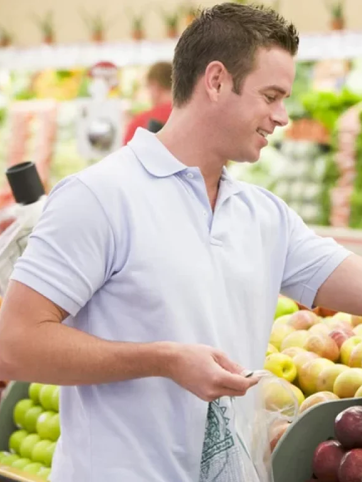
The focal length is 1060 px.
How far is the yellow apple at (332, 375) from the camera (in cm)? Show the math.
Opposite edges: (339, 364), (320, 391)
True size ~ 9.2 cm
Size in pixels = sqrt((339 - 320)**2 + (391 - 364)**2) = 33 px
Depth = focal length * true size / size in pixels = 1060 * 9.2 / 33 = 295.5 cm
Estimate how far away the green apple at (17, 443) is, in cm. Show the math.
Opposite edges: (22, 429), (10, 451)
True size ~ 8.4 cm
Size in pixels = sqrt((22 - 10)**2 + (451 - 429)**2) = 25 px
Depth = focal length * true size / size in pixels = 1060 * 8.4 / 25 = 356.2 cm
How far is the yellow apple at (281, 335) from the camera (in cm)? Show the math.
Opposite edges: (288, 324), (273, 346)
True size ~ 8.7 cm
Size in pixels = sqrt((288 - 273)**2 + (346 - 324)**2) = 27 px
Depth = focal length * true size / size in pixels = 1060 * 8.7 / 27 = 341.6 cm
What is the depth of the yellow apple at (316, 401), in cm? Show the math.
Opposite edges: (298, 411), (337, 396)
True size ~ 10.8 cm
Size in pixels = sqrt((337 - 298)**2 + (411 - 396)**2) = 42 px
Depth = focal length * true size / size in pixels = 1060 * 10.8 / 42 = 272.6 cm
